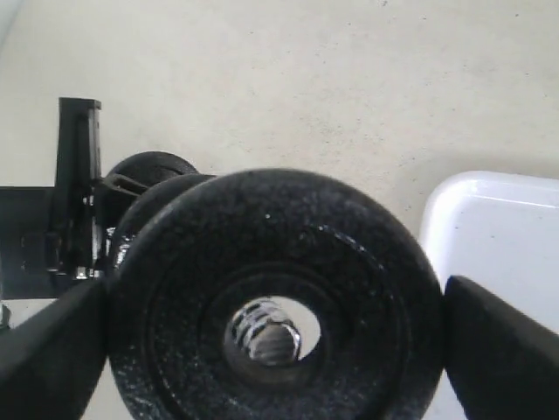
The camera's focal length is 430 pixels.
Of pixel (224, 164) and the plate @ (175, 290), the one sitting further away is pixel (224, 164).
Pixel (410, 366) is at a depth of 3.9 inches.
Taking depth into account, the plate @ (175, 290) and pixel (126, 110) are 17.9 inches apart.
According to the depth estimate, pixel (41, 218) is 8.3 inches from the camera.
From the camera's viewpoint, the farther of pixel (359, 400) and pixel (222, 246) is pixel (222, 246).
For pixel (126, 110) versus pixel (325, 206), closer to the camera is pixel (325, 206).
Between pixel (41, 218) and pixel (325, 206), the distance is 6.8 inches.
